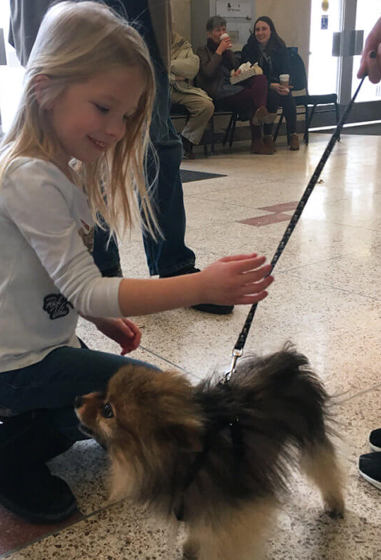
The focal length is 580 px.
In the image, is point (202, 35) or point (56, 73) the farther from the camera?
point (202, 35)

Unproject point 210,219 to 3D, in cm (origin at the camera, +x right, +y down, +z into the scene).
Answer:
(12, -37, 357)

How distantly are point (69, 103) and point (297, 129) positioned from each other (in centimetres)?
762

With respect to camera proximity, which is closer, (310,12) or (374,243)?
(374,243)

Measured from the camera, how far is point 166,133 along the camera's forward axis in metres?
2.14

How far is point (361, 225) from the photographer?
11.0 ft

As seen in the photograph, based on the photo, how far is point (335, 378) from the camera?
1.62 meters

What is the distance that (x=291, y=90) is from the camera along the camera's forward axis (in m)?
6.98

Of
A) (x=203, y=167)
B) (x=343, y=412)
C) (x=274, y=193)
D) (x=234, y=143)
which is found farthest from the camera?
(x=234, y=143)

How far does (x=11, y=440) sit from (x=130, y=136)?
0.71m

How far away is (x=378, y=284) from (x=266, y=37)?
17.3 ft

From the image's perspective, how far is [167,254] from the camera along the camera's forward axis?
2.23m

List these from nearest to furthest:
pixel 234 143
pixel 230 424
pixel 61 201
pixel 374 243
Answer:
1. pixel 230 424
2. pixel 61 201
3. pixel 374 243
4. pixel 234 143

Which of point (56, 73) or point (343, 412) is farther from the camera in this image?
point (343, 412)

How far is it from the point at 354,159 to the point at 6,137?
17.3 ft

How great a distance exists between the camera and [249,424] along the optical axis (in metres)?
0.91

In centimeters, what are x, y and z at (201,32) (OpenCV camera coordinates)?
(12, -289, 684)

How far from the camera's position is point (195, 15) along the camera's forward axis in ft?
22.5

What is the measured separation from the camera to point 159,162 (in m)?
2.13

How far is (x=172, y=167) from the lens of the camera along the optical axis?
7.12 feet

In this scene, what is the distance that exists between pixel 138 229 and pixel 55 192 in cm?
225

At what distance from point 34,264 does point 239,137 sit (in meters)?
6.86

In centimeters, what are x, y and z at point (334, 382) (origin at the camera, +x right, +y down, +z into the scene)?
(39, 28, 159)
